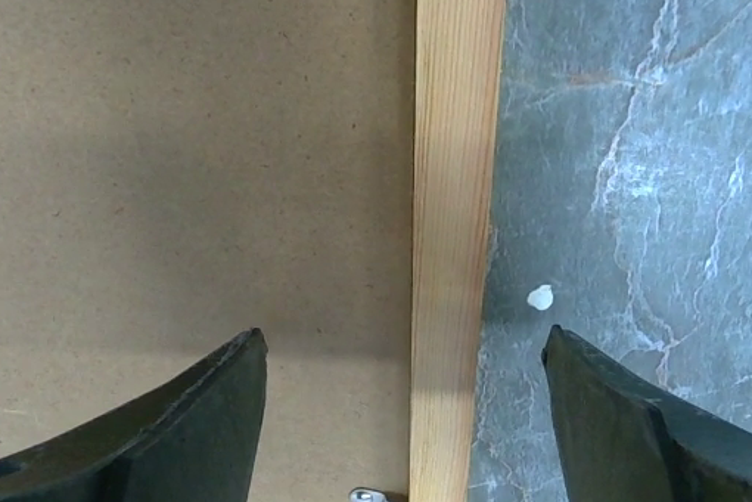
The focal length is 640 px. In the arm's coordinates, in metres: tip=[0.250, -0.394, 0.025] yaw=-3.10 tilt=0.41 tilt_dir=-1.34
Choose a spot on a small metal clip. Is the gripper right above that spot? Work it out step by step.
Small metal clip: pixel (367, 499)
Spot straight below the gripper: (411, 320)
Error right in the picture ≈ -0.014 m
Error up in the picture ≈ -0.067 m
Picture right, in the arm's axes = (cos(yaw), sin(yaw)) = (cos(-3.10), sin(-3.10)) = (-0.999, -0.042)
Picture up, in the arm's axes = (-sin(yaw), cos(yaw)) = (0.042, -0.999)
Move = error right * picture right + error up * picture up = -0.014 * (-0.999, -0.042) + (-0.067) * (0.042, -0.999) = (0.011, 0.068) m
Goal = tip + move = (0.250, -0.394) + (0.011, 0.068) = (0.261, -0.326) m
Distance to move = sqrt(0.011^2 + 0.068^2) = 0.069 m
Lined up (within 0.02 m)? 0.069 >= 0.02, so no
